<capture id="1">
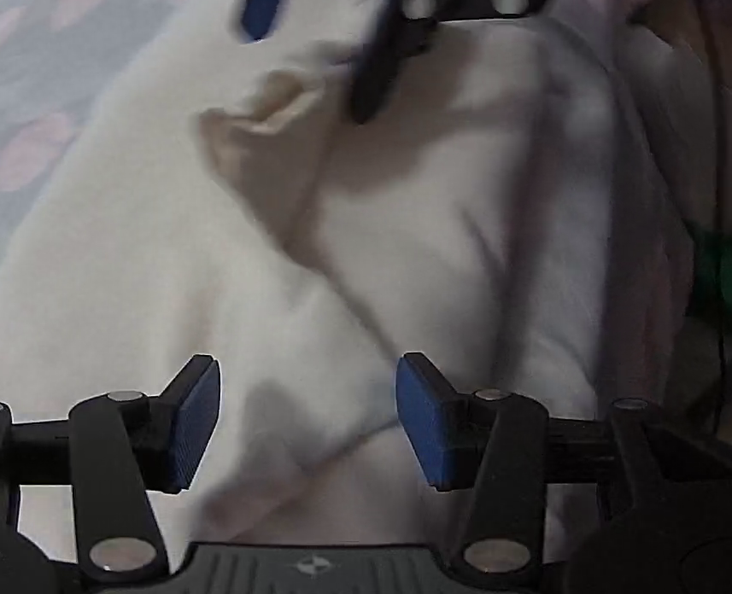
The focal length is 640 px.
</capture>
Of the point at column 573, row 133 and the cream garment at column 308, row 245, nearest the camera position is the cream garment at column 308, row 245.
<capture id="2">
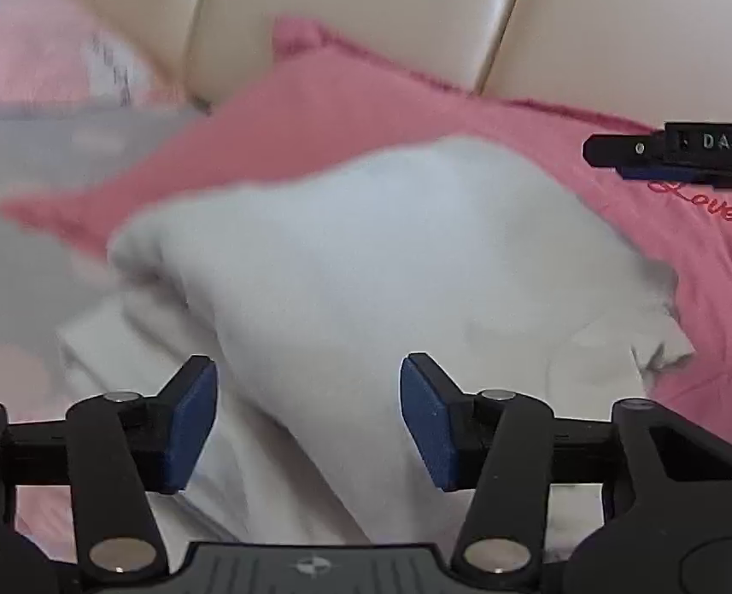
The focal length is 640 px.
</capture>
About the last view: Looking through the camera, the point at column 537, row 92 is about 69.5 centimeters away.
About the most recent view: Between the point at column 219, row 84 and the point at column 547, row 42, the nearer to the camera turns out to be the point at column 547, row 42.
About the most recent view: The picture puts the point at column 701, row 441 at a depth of 8.6 centimeters.
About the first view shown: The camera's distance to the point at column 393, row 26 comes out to 17.5 centimeters.
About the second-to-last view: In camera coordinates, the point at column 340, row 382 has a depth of 16.6 centimeters.
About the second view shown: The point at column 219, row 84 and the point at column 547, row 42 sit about 50.5 centimeters from each other.
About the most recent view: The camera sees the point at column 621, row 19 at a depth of 61.9 centimeters.
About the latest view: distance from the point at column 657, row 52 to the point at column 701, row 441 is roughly 65.6 centimeters
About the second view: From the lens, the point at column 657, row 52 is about 61.2 centimeters away.
